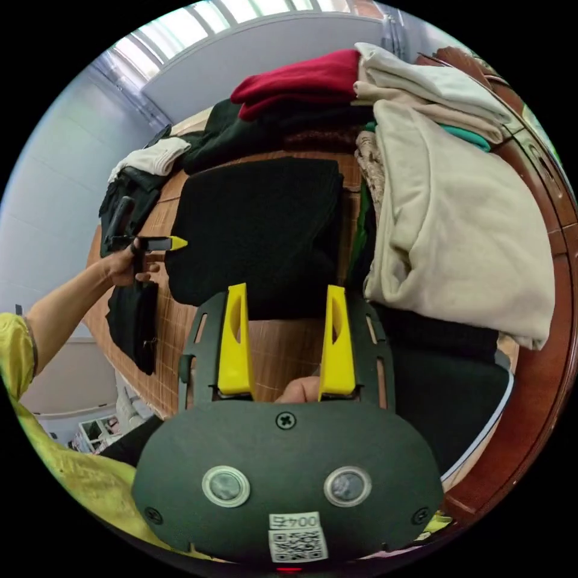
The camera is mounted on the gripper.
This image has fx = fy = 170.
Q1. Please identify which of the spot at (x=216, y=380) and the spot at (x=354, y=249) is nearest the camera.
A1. The spot at (x=216, y=380)

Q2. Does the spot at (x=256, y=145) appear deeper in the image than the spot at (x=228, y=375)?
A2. Yep

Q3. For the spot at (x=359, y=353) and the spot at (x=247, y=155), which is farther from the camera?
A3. The spot at (x=247, y=155)

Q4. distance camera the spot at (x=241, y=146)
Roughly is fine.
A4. About 0.35 m

